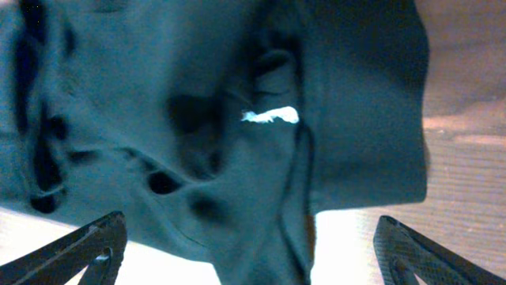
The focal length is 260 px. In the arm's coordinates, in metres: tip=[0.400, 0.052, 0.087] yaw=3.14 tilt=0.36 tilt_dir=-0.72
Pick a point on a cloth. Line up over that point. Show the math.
Cloth: pixel (136, 78)
Going straight down, the gripper lands at: (281, 177)
Gap right in the picture ≈ -0.091 m
Gap up in the picture ≈ 0.060 m
Picture right, in the arm's axes = (cos(yaw), sin(yaw)) = (cos(3.14), sin(3.14)) = (-1.000, 0.002)
Picture up, in the arm's axes = (-sin(yaw), cos(yaw)) = (-0.002, -1.000)
Move = gap right × picture right + gap up × picture up = -0.091 × (-1.000, 0.002) + 0.060 × (-0.002, -1.000) = (0.091, -0.060) m
Goal = tip + move = (0.400, 0.052) + (0.091, -0.060) = (0.491, -0.008) m
Length of the move = √(0.091² + (-0.060)²) = 0.109 m
Lined up before the move (within 0.02 m)? 0.109 ≥ 0.02, so no
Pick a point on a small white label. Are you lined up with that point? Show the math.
Small white label: pixel (285, 113)
Going straight down, the gripper lands at: (281, 177)
Gap right in the picture ≈ 0.002 m
Gap up in the picture ≈ 0.039 m
Picture right, in the arm's axes = (cos(yaw), sin(yaw)) = (cos(3.14), sin(3.14)) = (-1.000, 0.002)
Picture up, in the arm's axes = (-sin(yaw), cos(yaw)) = (-0.002, -1.000)
Move = gap right × picture right + gap up × picture up = 0.002 × (-1.000, 0.002) + 0.039 × (-0.002, -1.000) = (-0.002, -0.039) m
Goal = tip + move = (0.400, 0.052) + (-0.002, -0.039) = (0.398, 0.013) m
Length of the move = √((-0.002)² + (-0.039)²) = 0.039 m
Lined up (within 0.02 m)? 0.039 ≥ 0.02, so no
